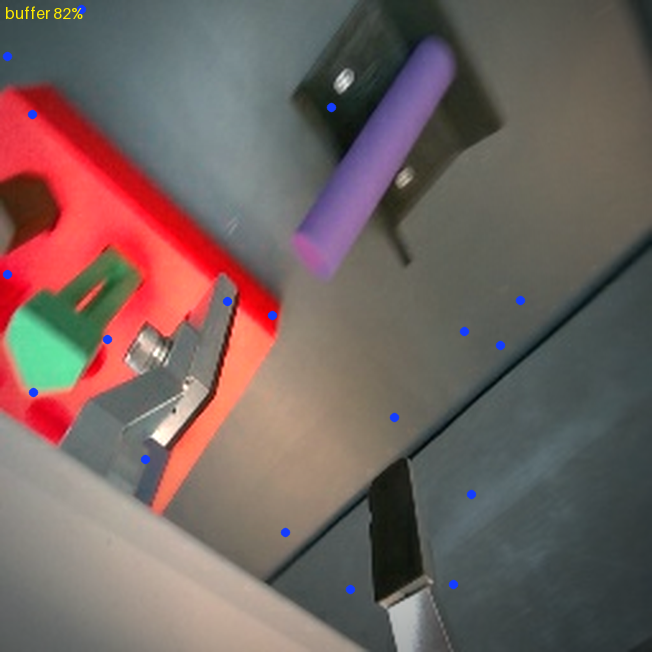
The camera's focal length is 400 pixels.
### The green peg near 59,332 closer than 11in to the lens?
Yep

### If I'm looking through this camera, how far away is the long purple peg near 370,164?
Approximately 10in.

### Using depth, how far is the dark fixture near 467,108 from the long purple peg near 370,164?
Straight line: 4in.

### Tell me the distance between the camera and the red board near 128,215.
Close to 12in.

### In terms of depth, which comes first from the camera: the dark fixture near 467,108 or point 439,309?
It looks like the dark fixture near 467,108 is nearer.

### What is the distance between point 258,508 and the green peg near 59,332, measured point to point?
~12in

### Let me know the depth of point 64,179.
I'd estimate 11in.

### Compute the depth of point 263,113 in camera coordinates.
Maybe 13in.

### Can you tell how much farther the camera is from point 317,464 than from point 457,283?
About 3in.

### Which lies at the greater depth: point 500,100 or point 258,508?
My answer is point 258,508.

